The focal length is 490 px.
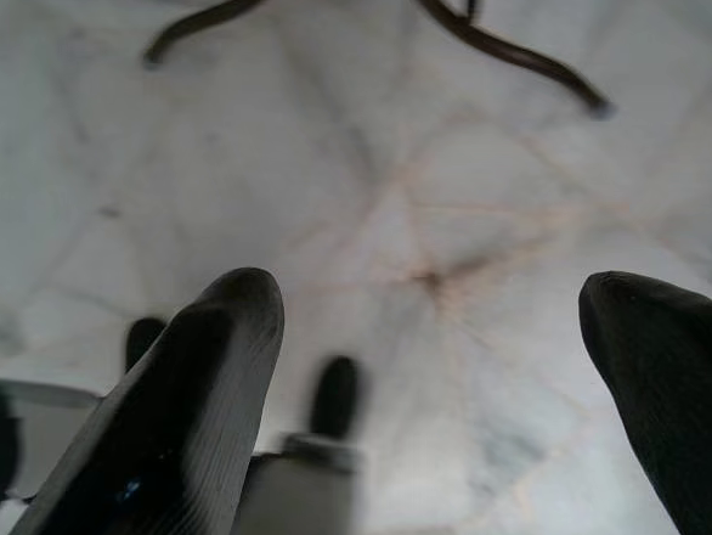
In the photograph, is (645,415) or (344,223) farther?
(344,223)

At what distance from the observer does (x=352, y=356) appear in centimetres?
65.1

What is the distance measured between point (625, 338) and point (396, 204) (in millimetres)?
586

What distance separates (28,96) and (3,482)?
71.9cm

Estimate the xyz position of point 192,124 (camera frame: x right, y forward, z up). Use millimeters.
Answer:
(-265, 787, 232)

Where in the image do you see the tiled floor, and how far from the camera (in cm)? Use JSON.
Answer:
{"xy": [371, 174], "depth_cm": 67.8}

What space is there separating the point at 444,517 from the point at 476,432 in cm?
11.5

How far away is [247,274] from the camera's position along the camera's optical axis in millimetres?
99

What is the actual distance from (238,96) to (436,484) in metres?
0.643

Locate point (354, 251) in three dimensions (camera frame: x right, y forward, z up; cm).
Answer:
(-0.2, 66.2, 2.2)

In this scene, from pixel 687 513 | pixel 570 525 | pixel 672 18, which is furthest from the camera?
pixel 672 18

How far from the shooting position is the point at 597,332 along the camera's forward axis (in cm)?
9.4

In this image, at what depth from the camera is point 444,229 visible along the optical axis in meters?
0.651

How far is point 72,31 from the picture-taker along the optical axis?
2.685ft

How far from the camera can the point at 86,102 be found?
811mm

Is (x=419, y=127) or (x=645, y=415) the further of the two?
(x=419, y=127)

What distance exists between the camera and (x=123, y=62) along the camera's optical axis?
0.810m

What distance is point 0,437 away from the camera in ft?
1.133
